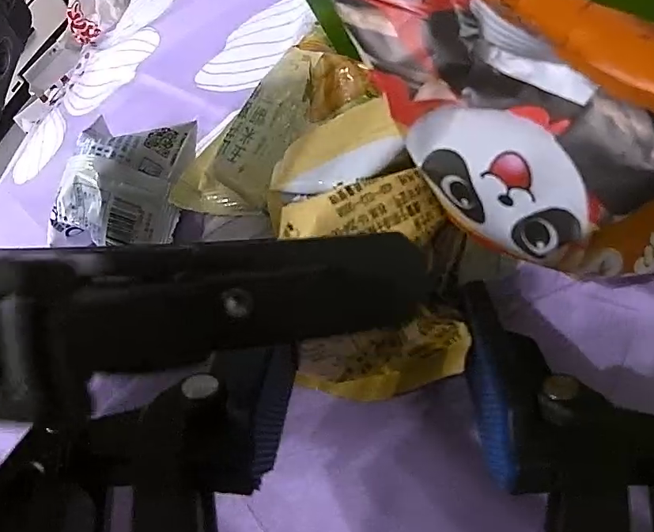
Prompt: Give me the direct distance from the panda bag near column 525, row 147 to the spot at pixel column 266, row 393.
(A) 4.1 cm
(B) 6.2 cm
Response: B

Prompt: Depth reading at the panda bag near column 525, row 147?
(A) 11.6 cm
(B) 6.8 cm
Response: B

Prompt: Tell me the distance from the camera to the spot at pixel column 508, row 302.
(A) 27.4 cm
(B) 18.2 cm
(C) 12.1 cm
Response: C

